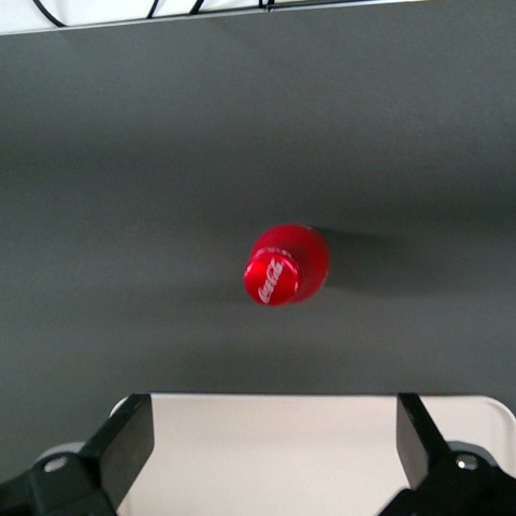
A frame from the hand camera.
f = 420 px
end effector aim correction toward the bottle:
right 0.5 centimetres; up 4.2 centimetres
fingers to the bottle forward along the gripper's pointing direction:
5.4 centimetres
